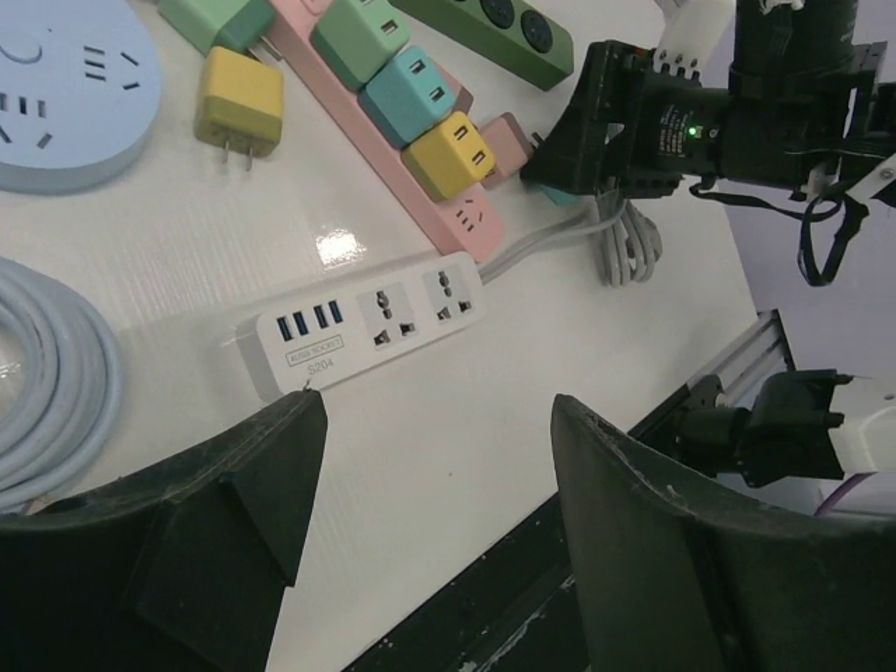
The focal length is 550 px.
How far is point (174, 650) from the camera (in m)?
0.075
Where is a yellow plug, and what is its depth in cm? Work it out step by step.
Position in the image: (241, 90)
Opposite edges: (232, 150), (251, 59)
Span in the image = √((251 − 232)² + (150 − 59)²) = 93 px
Actual span ≈ 4.9 cm
Distance = focal length × actual span / span in the image = 550 × 4.9 / 93 = 29.0 cm
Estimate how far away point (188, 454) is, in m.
0.096
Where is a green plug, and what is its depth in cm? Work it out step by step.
Position in the image: (231, 24)
Opposite edges: (175, 28), (266, 28)
Span in the image = 266 − 175 = 91 px
Actual span ≈ 4.7 cm
Distance = focal length × actual span / span in the image = 550 × 4.7 / 91 = 28.4 cm
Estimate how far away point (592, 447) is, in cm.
10.3
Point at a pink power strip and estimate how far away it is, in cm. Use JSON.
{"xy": [462, 224], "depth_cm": 37.4}
